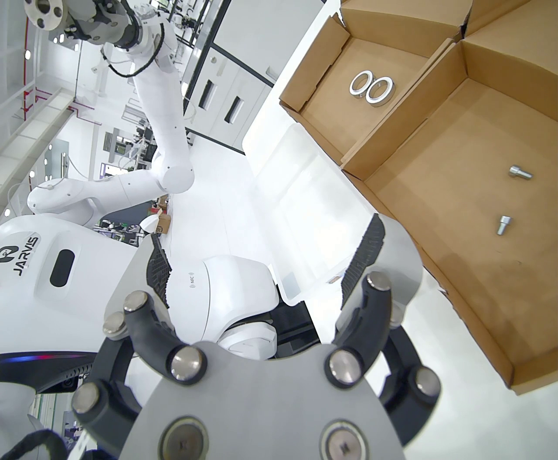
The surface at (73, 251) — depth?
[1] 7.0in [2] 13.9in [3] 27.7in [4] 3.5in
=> 2
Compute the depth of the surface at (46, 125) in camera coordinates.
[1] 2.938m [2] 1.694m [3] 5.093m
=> 3
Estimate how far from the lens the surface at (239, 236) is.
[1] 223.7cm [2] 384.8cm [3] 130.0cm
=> 1
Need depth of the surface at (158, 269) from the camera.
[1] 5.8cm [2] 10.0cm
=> 2
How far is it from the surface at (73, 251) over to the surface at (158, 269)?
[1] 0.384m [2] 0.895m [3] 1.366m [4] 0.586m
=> 1
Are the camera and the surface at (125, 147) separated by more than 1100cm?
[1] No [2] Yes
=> 1
